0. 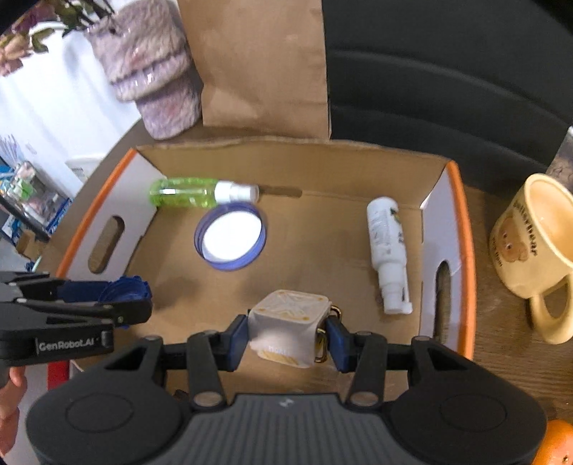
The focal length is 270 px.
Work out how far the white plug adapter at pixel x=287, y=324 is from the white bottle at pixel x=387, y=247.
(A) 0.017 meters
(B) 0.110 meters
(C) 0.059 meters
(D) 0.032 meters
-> (B) 0.110 meters
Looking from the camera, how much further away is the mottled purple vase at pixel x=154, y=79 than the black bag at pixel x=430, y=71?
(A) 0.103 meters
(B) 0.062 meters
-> (A) 0.103 meters
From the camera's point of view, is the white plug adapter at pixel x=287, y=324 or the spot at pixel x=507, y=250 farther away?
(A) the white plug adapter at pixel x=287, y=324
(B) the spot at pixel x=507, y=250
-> (B) the spot at pixel x=507, y=250
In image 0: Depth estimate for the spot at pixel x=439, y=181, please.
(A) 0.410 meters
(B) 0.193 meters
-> (B) 0.193 meters
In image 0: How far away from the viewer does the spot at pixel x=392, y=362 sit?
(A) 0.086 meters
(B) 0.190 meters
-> (A) 0.086 meters
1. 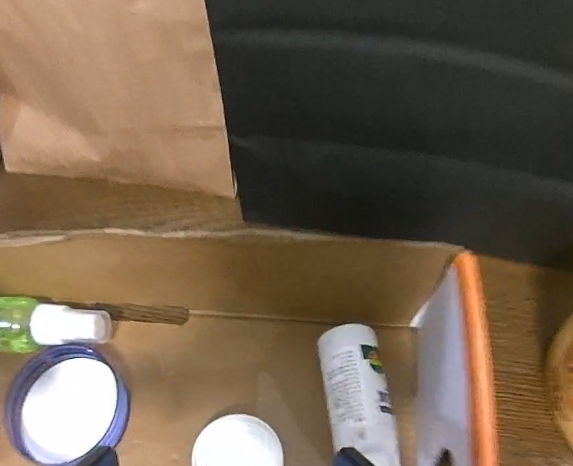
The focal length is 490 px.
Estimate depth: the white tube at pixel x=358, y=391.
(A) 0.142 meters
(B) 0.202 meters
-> (B) 0.202 meters
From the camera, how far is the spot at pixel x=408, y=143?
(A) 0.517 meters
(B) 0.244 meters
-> (B) 0.244 meters
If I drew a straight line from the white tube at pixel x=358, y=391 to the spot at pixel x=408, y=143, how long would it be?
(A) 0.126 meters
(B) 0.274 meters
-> (A) 0.126 meters
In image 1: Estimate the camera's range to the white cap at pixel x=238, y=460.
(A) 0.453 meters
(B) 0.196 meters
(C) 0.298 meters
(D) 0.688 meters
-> (B) 0.196 meters
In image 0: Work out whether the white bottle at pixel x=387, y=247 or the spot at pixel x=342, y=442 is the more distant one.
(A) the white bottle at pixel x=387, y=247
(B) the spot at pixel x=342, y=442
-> (A) the white bottle at pixel x=387, y=247
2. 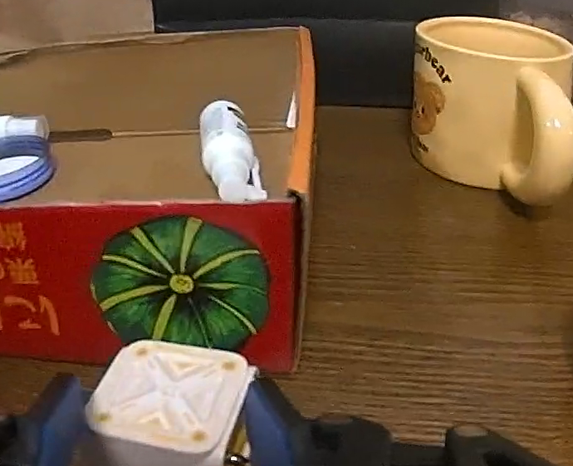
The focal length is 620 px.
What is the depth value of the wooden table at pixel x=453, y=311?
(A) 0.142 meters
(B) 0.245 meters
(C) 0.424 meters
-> (B) 0.245 meters
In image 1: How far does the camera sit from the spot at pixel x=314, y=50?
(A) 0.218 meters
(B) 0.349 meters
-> (A) 0.218 meters
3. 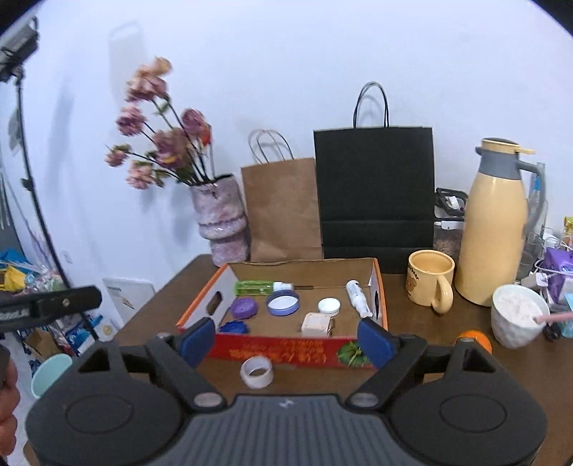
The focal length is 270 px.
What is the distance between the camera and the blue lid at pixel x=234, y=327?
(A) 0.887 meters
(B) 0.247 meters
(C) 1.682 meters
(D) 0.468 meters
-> (D) 0.468 meters
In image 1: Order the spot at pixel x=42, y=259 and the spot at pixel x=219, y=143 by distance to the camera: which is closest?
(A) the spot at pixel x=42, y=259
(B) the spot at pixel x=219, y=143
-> (A) the spot at pixel x=42, y=259
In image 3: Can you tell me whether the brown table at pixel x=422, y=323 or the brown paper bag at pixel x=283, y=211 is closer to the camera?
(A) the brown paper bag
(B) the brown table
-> (B) the brown table
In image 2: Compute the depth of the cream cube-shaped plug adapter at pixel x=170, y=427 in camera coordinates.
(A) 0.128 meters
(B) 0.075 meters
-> (A) 0.128 meters
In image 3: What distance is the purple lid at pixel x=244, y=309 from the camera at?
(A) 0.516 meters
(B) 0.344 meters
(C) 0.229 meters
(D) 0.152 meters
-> (A) 0.516 meters
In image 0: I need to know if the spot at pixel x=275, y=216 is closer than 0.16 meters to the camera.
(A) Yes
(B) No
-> (B) No
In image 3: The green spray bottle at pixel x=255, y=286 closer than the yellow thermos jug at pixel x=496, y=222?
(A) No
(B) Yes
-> (A) No
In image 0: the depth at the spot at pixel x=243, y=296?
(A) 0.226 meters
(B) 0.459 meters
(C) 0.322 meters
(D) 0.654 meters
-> (A) 0.226 meters
